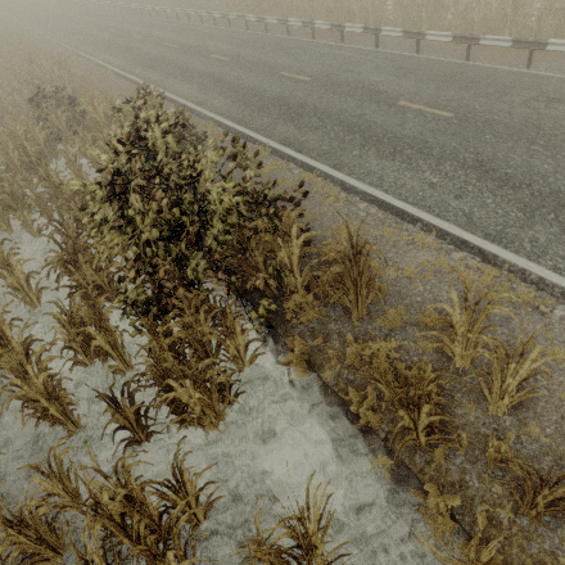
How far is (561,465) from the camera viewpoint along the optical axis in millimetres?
5213

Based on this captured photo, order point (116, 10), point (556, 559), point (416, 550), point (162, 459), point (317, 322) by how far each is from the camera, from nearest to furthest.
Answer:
point (556, 559)
point (416, 550)
point (162, 459)
point (317, 322)
point (116, 10)

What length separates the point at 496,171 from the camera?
345 inches

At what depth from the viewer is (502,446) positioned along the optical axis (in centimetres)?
519

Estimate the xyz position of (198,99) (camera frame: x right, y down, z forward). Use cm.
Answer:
(-331, -720, 1518)

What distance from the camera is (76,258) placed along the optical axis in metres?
7.72

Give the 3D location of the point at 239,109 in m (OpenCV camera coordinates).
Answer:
(-1.52, -6.06, 13.67)

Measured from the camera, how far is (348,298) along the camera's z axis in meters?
7.20

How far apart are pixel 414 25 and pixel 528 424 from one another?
17.2 metres

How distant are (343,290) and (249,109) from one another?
29.8ft

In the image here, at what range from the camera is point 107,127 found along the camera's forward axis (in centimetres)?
1157

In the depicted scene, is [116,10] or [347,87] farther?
[116,10]

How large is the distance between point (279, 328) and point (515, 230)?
15.0 ft

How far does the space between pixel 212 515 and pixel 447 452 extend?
311cm

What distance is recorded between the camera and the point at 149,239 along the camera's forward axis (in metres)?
5.40

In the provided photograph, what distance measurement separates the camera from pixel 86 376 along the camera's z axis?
7.54 metres

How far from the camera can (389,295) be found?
7272 mm

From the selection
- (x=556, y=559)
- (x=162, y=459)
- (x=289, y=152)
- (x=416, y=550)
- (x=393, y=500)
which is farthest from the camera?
(x=289, y=152)

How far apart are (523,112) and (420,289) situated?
251 inches

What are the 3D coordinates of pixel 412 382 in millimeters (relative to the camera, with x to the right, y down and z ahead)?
(1758, 1318, 5981)

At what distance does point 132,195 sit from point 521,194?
724cm

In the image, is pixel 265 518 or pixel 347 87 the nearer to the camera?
pixel 265 518
